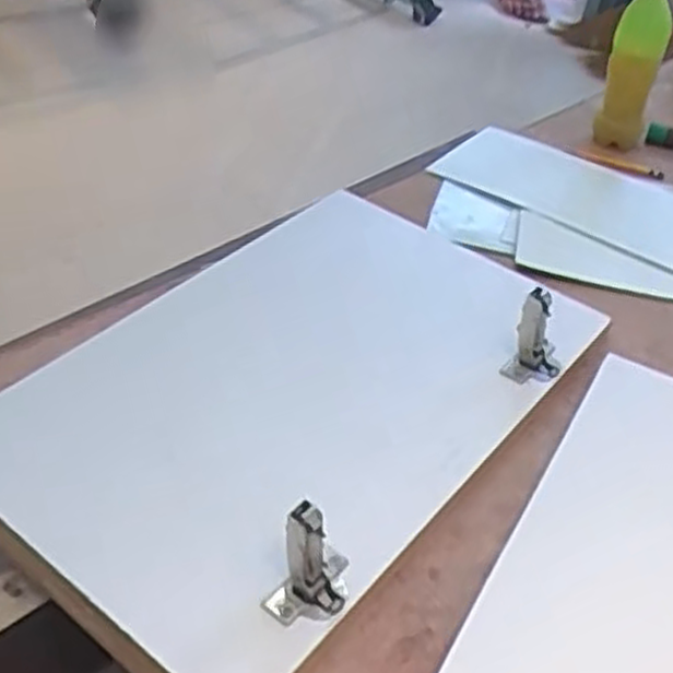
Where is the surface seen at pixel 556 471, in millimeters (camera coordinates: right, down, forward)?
(162, 99, 638)

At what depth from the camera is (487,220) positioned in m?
0.909

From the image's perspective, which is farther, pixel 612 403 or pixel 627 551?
pixel 612 403

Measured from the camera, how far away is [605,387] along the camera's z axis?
0.703 m

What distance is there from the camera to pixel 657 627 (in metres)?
0.555

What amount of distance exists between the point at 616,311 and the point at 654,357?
0.061 meters

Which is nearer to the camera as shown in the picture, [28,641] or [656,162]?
[28,641]

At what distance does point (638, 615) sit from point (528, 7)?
6.294ft

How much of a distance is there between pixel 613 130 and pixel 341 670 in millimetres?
786

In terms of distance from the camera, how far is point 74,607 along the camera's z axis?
0.542 metres

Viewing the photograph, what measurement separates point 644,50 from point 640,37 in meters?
0.020

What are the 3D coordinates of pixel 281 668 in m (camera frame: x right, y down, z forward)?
(-0.032, 0.195, 0.517)

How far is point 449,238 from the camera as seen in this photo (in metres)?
0.884

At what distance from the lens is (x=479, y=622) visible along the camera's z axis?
565 millimetres

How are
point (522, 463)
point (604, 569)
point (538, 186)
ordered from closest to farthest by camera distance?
point (604, 569) < point (522, 463) < point (538, 186)

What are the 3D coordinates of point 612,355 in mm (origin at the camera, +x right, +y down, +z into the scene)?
(236, 16, 736)

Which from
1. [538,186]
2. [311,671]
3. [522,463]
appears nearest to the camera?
[311,671]

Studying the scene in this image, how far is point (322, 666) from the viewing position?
1.723 ft

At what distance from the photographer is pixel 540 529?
598 mm

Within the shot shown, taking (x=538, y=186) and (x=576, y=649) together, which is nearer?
(x=576, y=649)

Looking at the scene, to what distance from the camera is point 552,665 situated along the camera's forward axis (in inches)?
21.82

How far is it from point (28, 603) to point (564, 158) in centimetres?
75.5

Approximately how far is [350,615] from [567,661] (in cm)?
14.0
